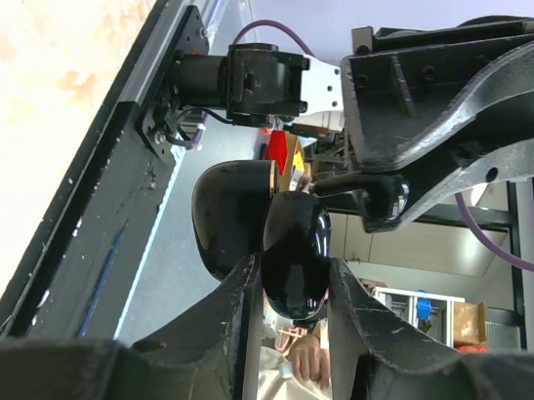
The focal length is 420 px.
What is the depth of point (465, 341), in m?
3.603
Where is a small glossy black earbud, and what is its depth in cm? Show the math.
Location: (299, 226)
Edge pixels: (292, 318), (298, 192)
Size in pixels = √((298 - 292)² + (318 - 192)²) = 126 px
Actual size ≈ 4.0 cm
Distance = focal length × actual size / size in pixels = 420 × 4.0 / 126 = 13.3 cm
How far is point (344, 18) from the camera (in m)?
0.749
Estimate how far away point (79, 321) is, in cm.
37.9
